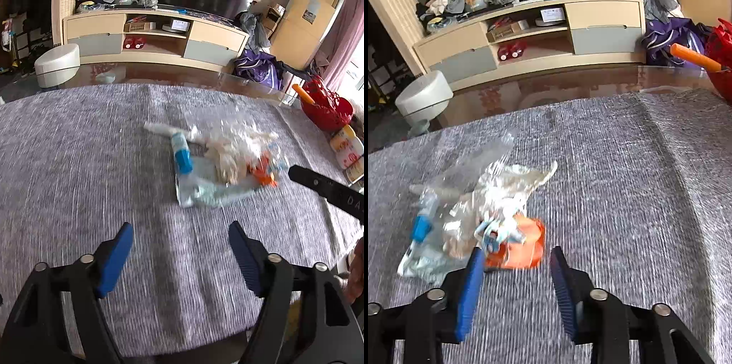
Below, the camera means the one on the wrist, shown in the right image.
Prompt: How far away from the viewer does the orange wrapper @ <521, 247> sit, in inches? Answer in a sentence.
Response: The camera is separated from the orange wrapper @ <521, 247> by 6.1 in.

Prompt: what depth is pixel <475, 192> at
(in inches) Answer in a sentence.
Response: Measured from the camera, pixel <475, 192> is 7.6 in away.

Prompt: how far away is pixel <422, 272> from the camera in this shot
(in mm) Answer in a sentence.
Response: Along the camera's viewing axis, pixel <422, 272> is 169 mm out.

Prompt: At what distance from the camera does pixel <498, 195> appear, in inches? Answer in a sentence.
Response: In this image, the depth of pixel <498, 195> is roughly 7.3 in.

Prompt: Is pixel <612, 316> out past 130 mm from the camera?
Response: no

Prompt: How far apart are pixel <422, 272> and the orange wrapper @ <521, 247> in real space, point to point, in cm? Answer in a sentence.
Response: The orange wrapper @ <521, 247> lies at a distance from pixel <422, 272> of about 10.6 cm.

